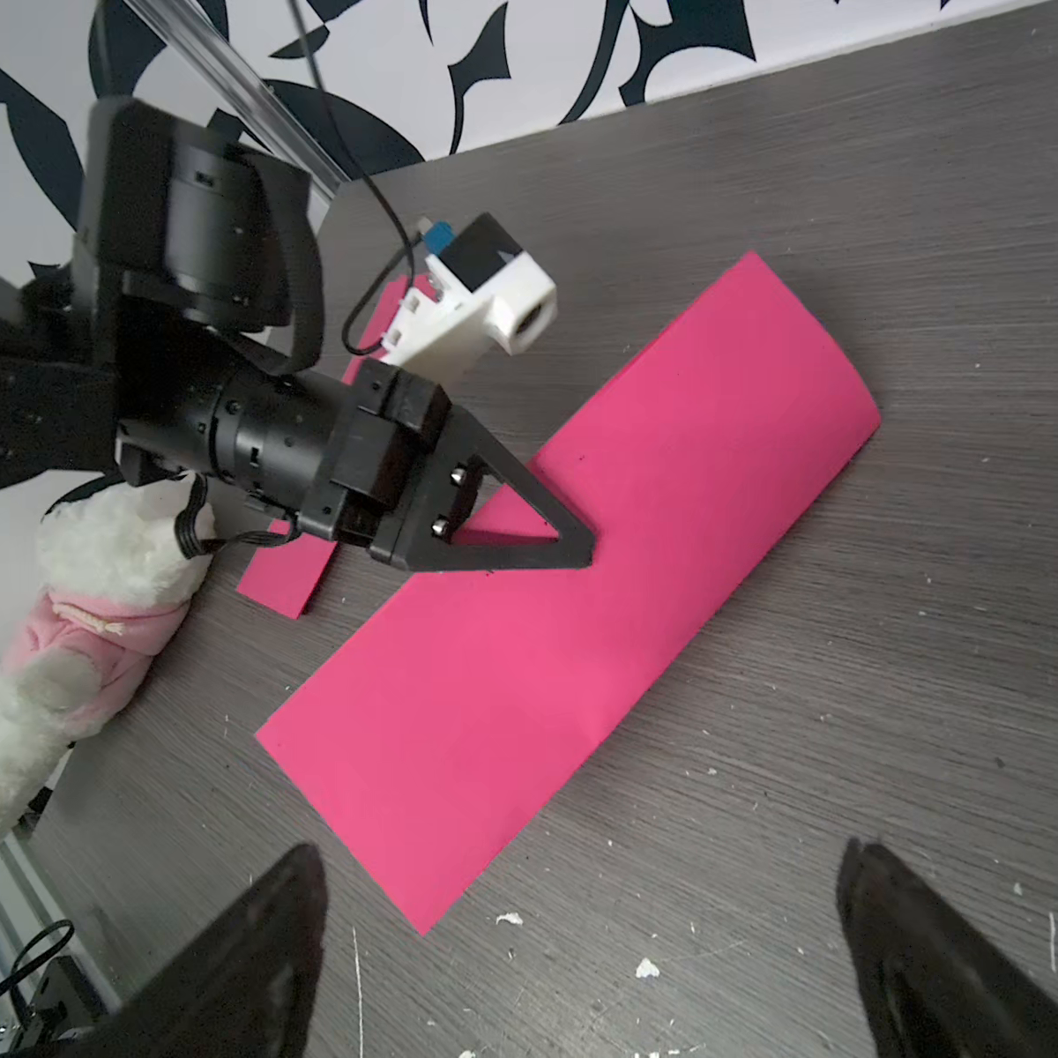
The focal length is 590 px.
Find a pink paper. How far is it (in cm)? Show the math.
Pixel: (474, 692)
Endpoints: (337, 835), (832, 340)
Size in the image = sqrt((832 - 337)^2 + (835 - 340)^2) = 700 px
Real size: about 29.0 cm
Distance from the camera = focal length * real size / size in the image = 590 * 29.0 / 700 = 24.4 cm
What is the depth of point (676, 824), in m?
0.277
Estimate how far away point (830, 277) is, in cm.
34.0
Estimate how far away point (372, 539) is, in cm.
23.1
